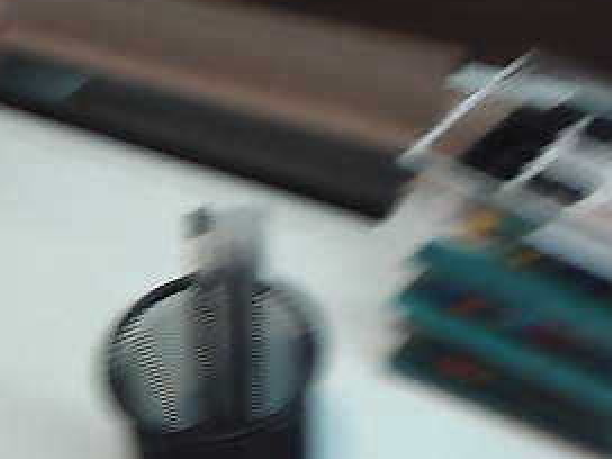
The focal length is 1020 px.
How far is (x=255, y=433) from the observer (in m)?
0.378

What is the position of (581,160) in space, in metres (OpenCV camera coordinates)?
(0.132, -0.033, 0.511)

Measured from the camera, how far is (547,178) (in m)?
0.505

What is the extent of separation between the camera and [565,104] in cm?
53.5

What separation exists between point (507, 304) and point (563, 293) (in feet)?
0.083

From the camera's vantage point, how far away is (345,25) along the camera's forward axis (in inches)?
26.61

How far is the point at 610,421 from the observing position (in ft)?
1.564

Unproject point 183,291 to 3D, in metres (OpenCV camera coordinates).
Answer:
(-0.052, 0.026, 0.432)

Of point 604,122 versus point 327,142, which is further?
point 327,142

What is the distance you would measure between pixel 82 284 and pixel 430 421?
0.211 m

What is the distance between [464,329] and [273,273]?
0.123m

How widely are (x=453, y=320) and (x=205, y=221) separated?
0.144 m

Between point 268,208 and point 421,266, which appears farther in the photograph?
point 268,208

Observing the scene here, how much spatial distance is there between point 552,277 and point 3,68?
0.446 metres

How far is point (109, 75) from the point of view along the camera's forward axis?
73.2 centimetres

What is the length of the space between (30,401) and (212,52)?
0.295m

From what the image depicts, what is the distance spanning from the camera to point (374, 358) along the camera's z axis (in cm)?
52.4

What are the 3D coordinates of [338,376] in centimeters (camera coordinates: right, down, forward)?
(1.6, 7.4, 51.6)

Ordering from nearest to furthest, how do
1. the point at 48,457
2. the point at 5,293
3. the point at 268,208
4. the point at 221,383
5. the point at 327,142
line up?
the point at 221,383 < the point at 48,457 < the point at 5,293 < the point at 268,208 < the point at 327,142

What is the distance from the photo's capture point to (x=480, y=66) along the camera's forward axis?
25.91 inches

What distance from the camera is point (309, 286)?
0.563 metres

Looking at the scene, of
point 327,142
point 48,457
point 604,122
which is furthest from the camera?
point 327,142

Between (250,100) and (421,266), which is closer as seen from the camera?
(421,266)
